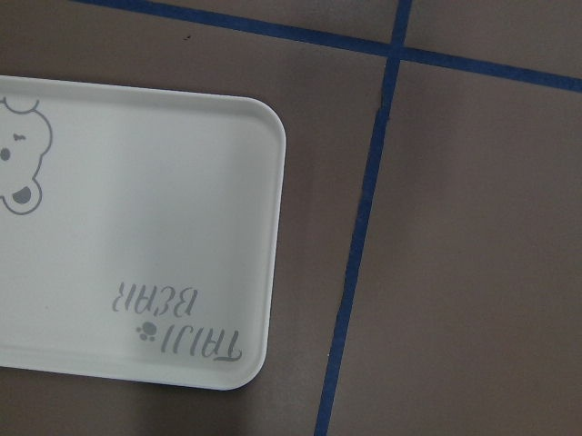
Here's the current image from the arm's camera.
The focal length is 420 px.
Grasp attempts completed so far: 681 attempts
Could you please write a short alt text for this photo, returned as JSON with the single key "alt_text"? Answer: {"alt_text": "A white tray with a cartoon bear drawing and upside-down lettering, lying on a brown surface crossed by dark blue lines."}
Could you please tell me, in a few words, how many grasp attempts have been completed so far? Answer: 681 attempts
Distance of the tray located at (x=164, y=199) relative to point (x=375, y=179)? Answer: 6.5 in.
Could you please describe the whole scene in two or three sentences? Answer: A white rectangular tray with rounded corners lies on a brown surface, partly cut off by the left edge of the view. It has a grey bear drawing and upside-down grey lettering, and nothing is sitting on it. Dark blue lines cross the brown surface above and to the right of the tray.
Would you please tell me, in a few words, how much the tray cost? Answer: Can't tell from the photo.
